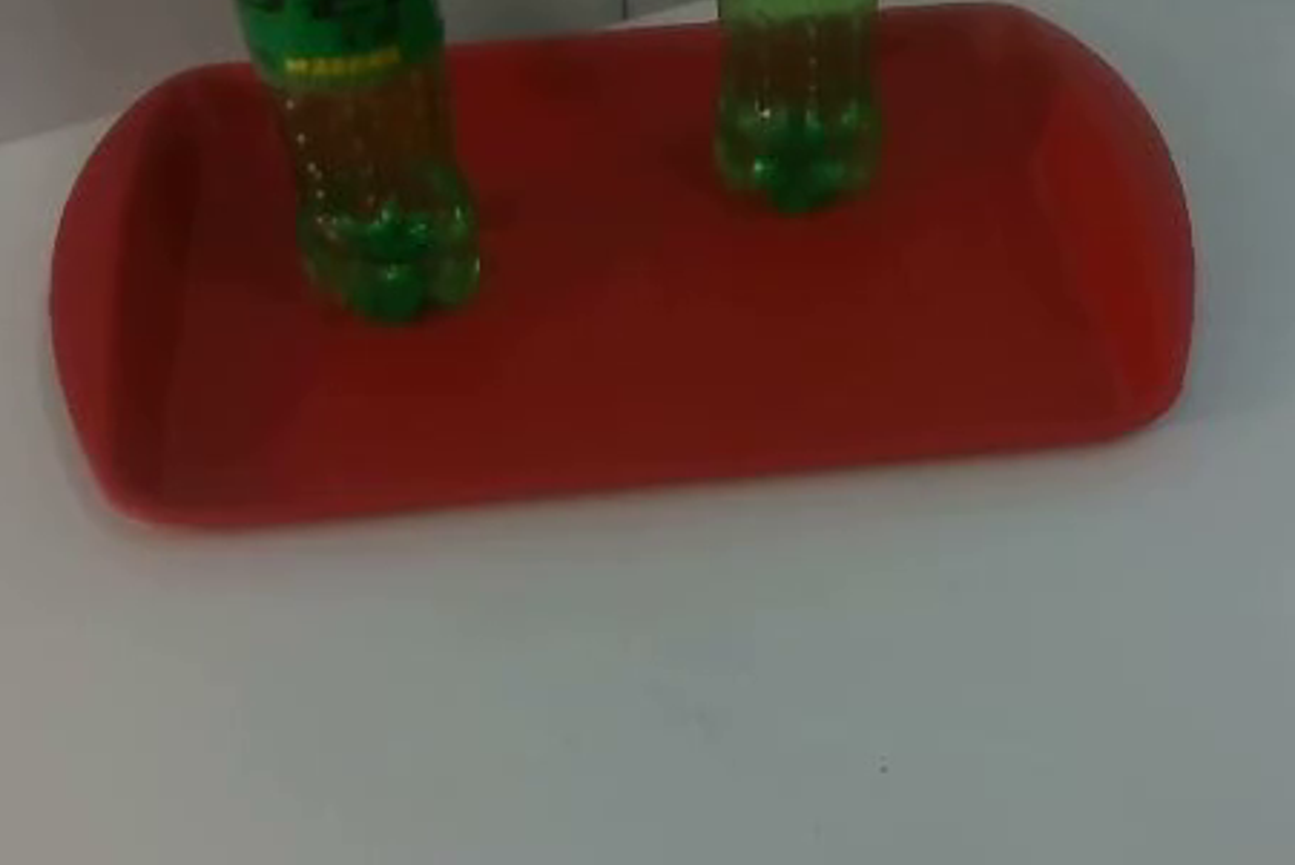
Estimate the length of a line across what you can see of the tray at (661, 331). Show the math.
True size ≈ 37.7 cm
Edges: (54, 311), (1184, 215)
Size in pixels = √((1184 − 54)² + (311 − 215)²) = 1134 px
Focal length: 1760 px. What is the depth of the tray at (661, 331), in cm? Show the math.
Distance from the camera = focal length × true size / size in pixels = 1760 × 37.7 / 1134 = 58.5 cm
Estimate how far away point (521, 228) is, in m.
0.645
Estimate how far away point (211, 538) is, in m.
0.548
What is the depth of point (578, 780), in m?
0.488
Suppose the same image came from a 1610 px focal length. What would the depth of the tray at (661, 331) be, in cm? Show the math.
Distance from the camera = focal length × true size / size in pixels = 1610 × 37.7 / 1134 = 53.5 cm
